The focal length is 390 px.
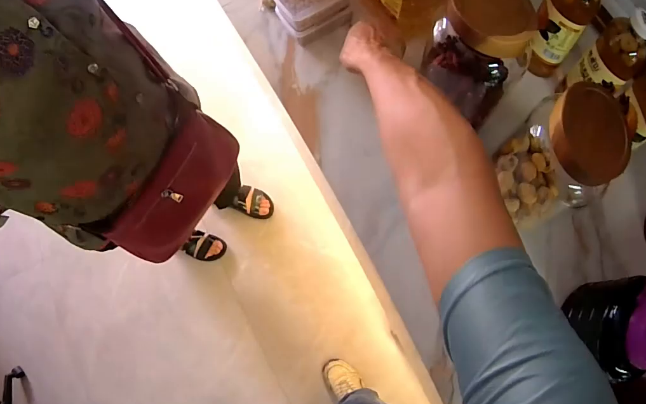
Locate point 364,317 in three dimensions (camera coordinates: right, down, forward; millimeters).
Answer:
(153, 400, 1320)

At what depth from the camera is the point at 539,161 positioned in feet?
1.454

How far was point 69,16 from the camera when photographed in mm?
300

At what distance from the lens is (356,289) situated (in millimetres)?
1342

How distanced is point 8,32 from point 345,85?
46.9 cm

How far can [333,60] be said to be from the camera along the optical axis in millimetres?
606

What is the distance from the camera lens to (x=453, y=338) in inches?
9.18

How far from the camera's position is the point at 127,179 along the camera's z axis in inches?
19.11

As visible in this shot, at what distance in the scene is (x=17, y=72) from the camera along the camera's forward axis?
0.878ft

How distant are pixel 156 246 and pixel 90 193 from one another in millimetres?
187

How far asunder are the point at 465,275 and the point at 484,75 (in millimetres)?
307

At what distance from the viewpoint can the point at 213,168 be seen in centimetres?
61.7

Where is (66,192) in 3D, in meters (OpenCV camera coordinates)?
(-0.320, -0.003, 0.419)

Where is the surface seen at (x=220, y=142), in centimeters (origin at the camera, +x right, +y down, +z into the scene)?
(-16.8, -9.6, 62.2)

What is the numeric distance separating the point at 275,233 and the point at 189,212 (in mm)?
741

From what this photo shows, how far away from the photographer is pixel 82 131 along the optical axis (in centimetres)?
36.1

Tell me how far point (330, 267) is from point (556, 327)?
1.152 metres

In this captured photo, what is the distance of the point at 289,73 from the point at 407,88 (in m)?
0.292
